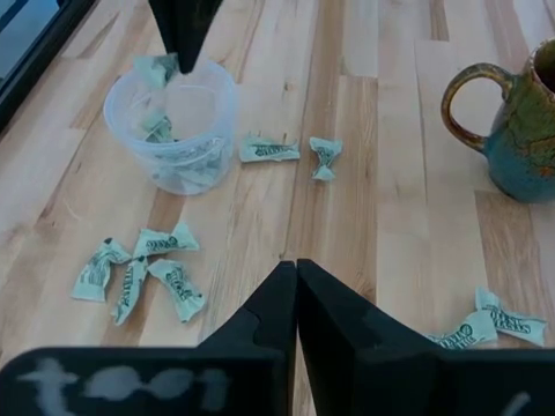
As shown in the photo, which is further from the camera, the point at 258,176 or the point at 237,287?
the point at 258,176

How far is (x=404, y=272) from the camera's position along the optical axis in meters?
0.305

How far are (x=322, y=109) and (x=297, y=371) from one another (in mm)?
264

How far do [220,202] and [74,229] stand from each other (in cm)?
13.2

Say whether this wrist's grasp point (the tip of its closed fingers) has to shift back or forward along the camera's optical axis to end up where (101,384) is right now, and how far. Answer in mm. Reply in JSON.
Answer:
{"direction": "back", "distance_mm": 76}

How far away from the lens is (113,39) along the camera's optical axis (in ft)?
1.571

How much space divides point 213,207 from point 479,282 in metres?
0.230

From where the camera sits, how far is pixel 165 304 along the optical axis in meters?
0.291

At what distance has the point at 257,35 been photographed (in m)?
0.479

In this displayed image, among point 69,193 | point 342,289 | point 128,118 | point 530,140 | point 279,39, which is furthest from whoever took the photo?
point 279,39

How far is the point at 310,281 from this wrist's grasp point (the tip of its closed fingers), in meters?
0.021

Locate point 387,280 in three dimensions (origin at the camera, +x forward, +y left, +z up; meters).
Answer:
(0.302, -0.088, -0.058)

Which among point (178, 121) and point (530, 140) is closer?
point (530, 140)

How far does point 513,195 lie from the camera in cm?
33.4

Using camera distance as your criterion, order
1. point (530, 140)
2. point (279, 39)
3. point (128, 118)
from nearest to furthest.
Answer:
point (530, 140)
point (128, 118)
point (279, 39)

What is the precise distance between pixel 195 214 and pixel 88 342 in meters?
0.133

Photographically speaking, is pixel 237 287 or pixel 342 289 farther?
pixel 237 287

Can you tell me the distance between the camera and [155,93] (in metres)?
0.332

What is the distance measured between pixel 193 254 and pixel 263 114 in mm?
173

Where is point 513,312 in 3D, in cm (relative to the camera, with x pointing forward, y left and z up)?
(28.8, -17.9, -8.0)

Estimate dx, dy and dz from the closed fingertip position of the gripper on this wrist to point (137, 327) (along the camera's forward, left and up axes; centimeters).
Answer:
(17.1, 11.4, -7.1)

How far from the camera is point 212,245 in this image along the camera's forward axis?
318mm

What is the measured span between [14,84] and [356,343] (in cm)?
49.4

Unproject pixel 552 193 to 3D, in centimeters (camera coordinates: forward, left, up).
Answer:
(30.7, -22.2, 1.2)

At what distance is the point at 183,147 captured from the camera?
279 millimetres

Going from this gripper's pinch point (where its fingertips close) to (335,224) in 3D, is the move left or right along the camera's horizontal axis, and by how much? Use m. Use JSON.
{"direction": "right", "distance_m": 0.044}

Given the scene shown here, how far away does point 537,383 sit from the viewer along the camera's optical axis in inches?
1.46
